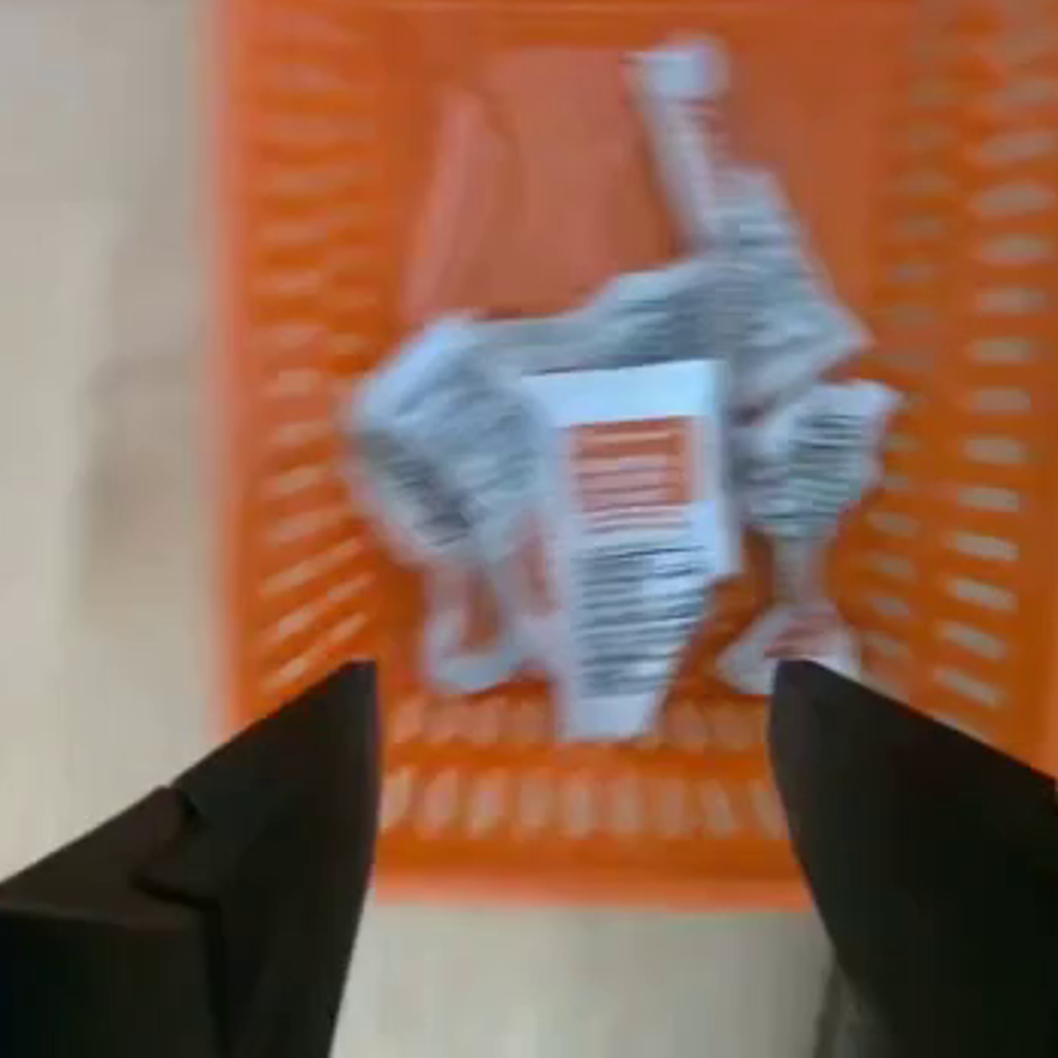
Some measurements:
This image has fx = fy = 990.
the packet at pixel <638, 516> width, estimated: 32 millimeters.
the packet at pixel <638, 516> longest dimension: 61 millimeters.
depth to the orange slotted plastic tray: 156 millimeters.
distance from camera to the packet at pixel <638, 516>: 161 millimeters.
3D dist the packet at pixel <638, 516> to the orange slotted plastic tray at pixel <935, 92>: 83 millimeters.
